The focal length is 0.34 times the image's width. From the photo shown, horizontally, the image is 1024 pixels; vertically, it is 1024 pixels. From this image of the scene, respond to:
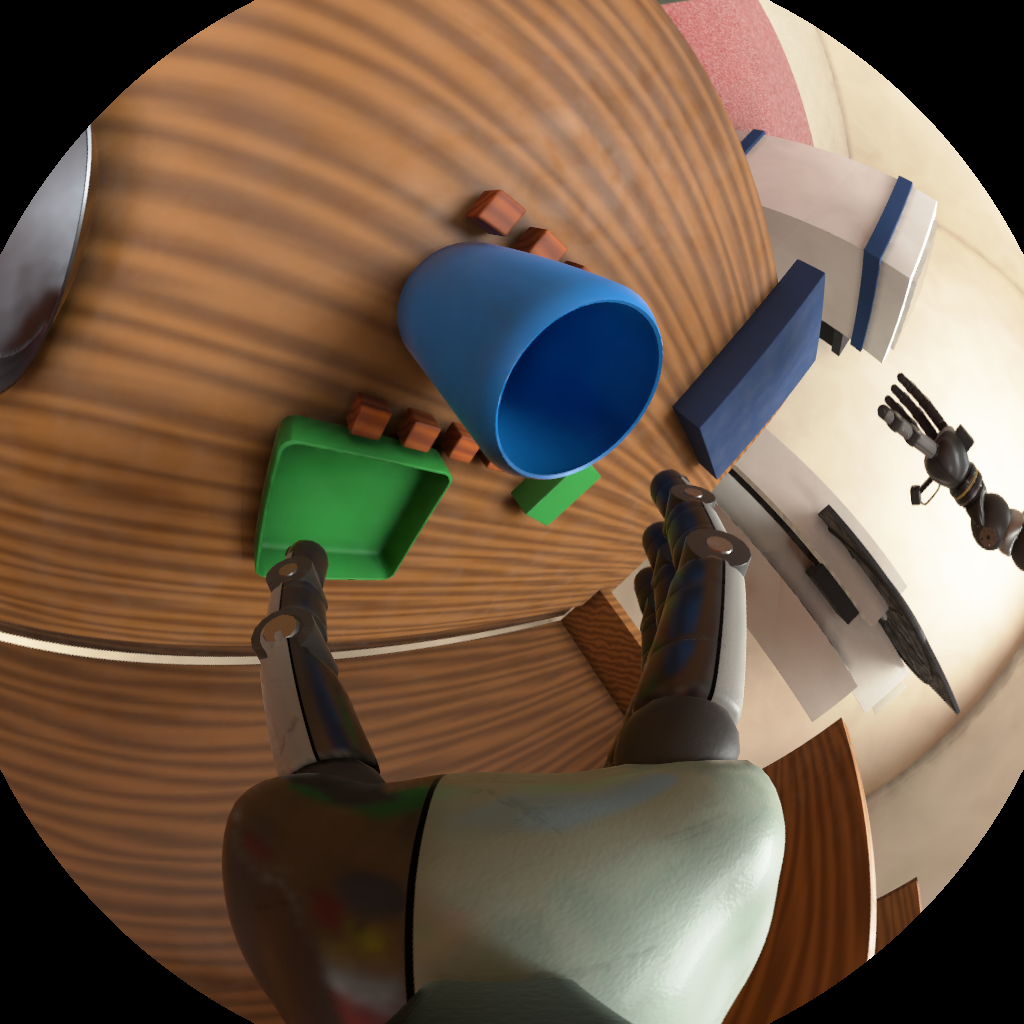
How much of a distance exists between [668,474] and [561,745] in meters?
0.66

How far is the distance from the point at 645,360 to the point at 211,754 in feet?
1.88

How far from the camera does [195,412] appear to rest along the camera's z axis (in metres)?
0.14

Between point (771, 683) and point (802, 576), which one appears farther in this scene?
point (771, 683)

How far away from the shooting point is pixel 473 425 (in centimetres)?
12.1

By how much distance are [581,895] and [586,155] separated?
0.29 metres

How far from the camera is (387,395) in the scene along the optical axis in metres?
0.21

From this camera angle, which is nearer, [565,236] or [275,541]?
[565,236]

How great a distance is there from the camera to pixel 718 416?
37.4cm

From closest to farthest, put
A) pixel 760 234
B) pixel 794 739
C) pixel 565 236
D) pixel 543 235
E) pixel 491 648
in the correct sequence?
pixel 543 235
pixel 565 236
pixel 760 234
pixel 491 648
pixel 794 739

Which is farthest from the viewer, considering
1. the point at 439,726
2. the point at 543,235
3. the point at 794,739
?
the point at 794,739

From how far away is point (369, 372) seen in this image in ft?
0.64

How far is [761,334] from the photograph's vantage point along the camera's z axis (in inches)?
12.76

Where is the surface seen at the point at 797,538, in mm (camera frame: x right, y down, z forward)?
(1070, 99, 983)

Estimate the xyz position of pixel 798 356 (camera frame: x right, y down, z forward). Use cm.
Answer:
(46.6, -25.3, 38.4)

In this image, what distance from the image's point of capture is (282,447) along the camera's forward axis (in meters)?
0.16

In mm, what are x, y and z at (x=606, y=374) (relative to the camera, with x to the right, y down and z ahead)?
(51, -74, 172)

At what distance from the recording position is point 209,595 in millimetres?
237

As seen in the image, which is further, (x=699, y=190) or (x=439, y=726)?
(x=439, y=726)

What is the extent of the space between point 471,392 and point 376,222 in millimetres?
129

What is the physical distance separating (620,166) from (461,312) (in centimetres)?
19.4

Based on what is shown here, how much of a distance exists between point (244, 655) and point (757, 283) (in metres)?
0.87

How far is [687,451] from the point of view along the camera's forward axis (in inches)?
20.45
